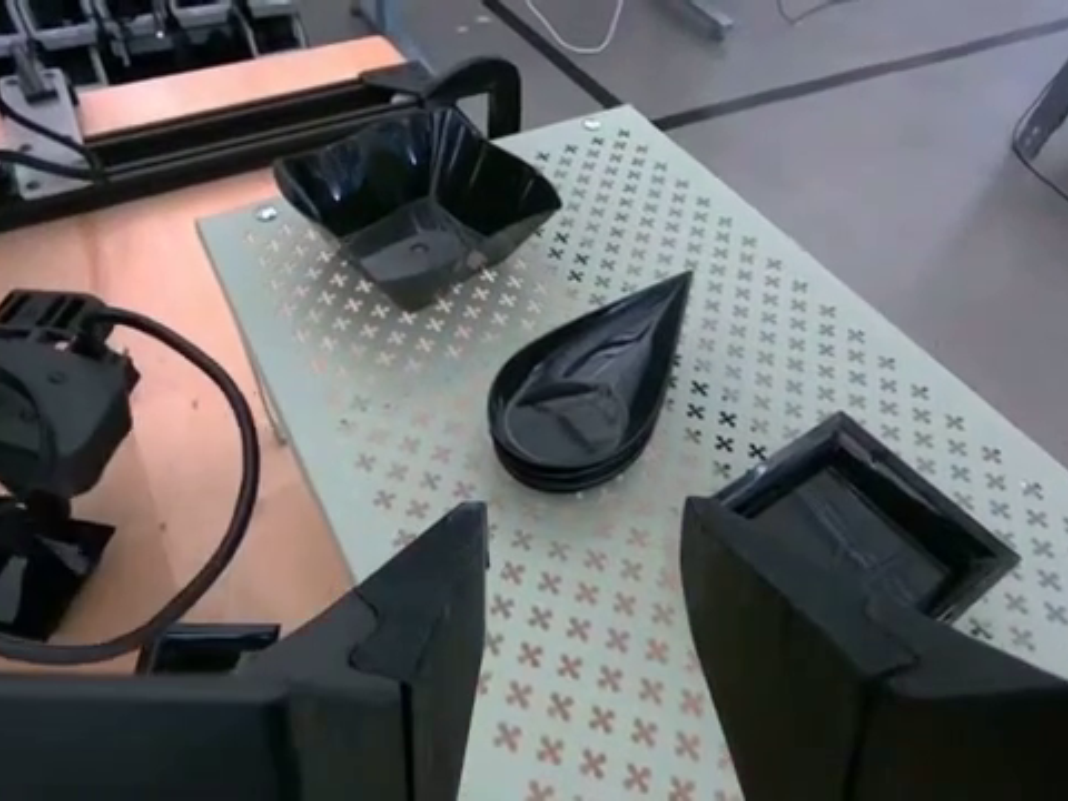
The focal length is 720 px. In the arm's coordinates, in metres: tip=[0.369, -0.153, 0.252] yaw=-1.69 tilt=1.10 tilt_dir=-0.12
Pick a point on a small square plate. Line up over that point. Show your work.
Small square plate: at (862, 535)
Spot straight below the gripper: (544, 747)
Offset right in the image ≈ 0.091 m
Offset up in the image ≈ 0.050 m
Image right, in the arm's axes = (cos(yaw), sin(yaw)) = (cos(-1.69), sin(-1.69)) = (-0.119, -0.993)
Image up, in the arm's axes = (-sin(yaw), cos(yaw)) = (0.993, -0.119)
Move = offset right × image right + offset up × image up = 0.091 × (-0.119, -0.993) + 0.050 × (0.993, -0.119) = (0.039, -0.096) m
New position = tip + move = (0.369, -0.153) + (0.039, -0.096) = (0.408, -0.249) m
Distance to move = √(0.039² + (-0.096)²) = 0.104 m
Lined up before moving (within 0.02 m)? 0.104 ≥ 0.02, so no
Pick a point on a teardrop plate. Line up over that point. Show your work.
Teardrop plate: at (586, 390)
Spot straight below the gripper: (544, 747)
Offset right in the image ≈ 0.015 m
Offset up in the image ≈ 0.101 m
Image right, in the arm's axes = (cos(yaw), sin(yaw)) = (cos(-1.69), sin(-1.69)) = (-0.119, -0.993)
Image up, in the arm's axes = (-sin(yaw), cos(yaw)) = (0.993, -0.119)
Move = offset right × image right + offset up × image up = 0.015 × (-0.119, -0.993) + 0.101 × (0.993, -0.119) = (0.099, -0.027) m
New position = tip + move = (0.369, -0.153) + (0.099, -0.027) = (0.468, -0.180) m
Distance to move = √(0.099² + (-0.027)²) = 0.103 m
Lined up before moving (within 0.02 m)? 0.103 ≥ 0.02, so no
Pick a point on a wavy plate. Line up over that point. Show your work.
Wavy plate: at (417, 199)
Spot straight below the gripper: (544, 747)
Offset right in the image ≈ -0.051 m
Offset up in the image ≈ 0.223 m
Image right, in the arm's axes = (cos(yaw), sin(yaw)) = (cos(-1.69), sin(-1.69)) = (-0.119, -0.993)
Image up, in the arm's axes = (-sin(yaw), cos(yaw)) = (0.993, -0.119)
Move = offset right × image right + offset up × image up = -0.051 × (-0.119, -0.993) + 0.223 × (0.993, -0.119) = (0.228, 0.024) m
New position = tip + move = (0.369, -0.153) + (0.228, 0.024) = (0.597, -0.129) m
Distance to move = √(0.228² + 0.024²) = 0.229 m
Lined up before moving (within 0.02 m)? 0.229 ≥ 0.02, so no
